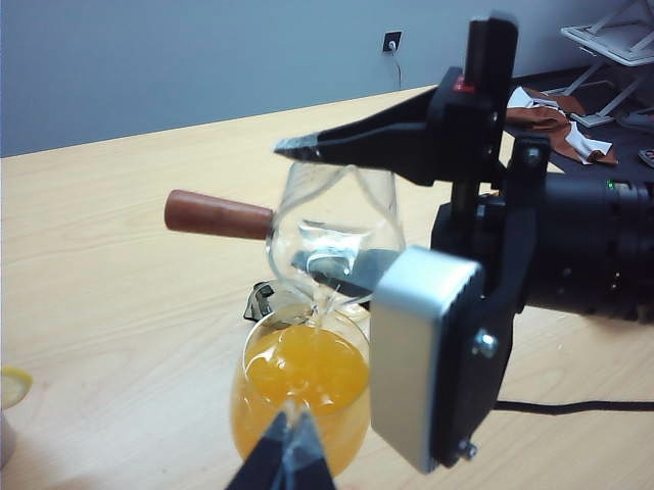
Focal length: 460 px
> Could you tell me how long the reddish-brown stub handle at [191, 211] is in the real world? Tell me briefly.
Roughly 0.05 meters at its longest.
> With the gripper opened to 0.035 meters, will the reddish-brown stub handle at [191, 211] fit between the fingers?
yes
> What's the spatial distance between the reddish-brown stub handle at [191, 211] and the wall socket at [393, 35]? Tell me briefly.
Best guess: 2.34 meters.
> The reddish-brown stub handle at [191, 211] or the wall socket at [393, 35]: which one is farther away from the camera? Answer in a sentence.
The wall socket is further.
